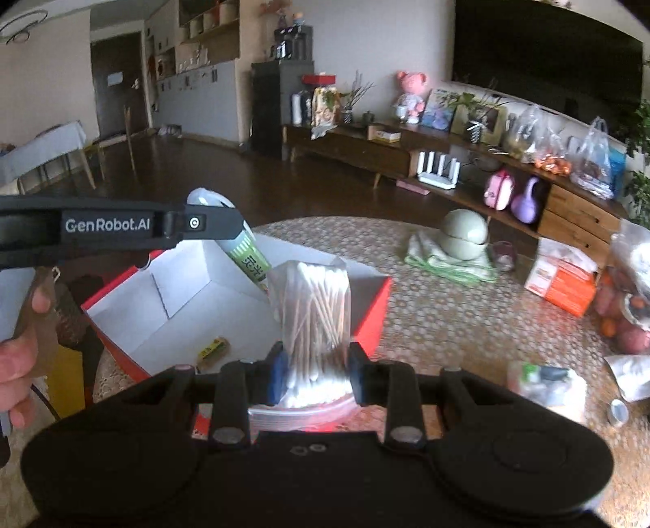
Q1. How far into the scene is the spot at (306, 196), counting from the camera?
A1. The camera is 1958 millimeters from the spot at (306, 196).

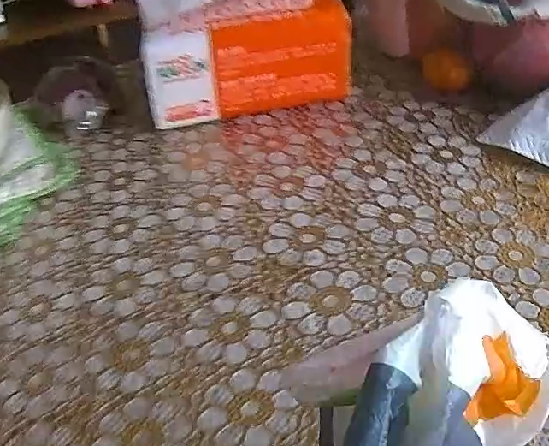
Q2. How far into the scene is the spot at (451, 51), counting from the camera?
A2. The camera is 418 millimeters from the spot at (451, 51).

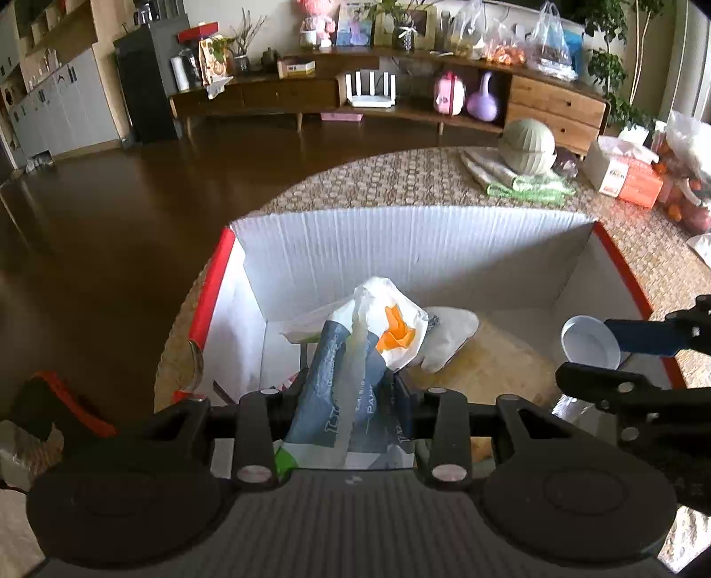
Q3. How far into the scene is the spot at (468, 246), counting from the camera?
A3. The camera is 230 millimeters from the spot at (468, 246).

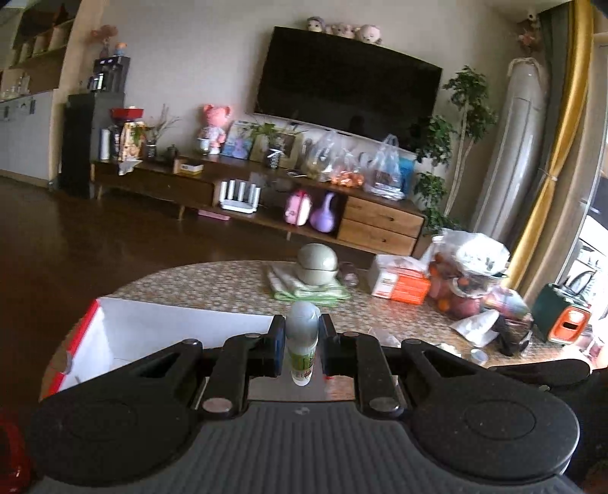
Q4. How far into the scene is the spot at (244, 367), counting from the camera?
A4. The camera is 75 millimeters from the spot at (244, 367).

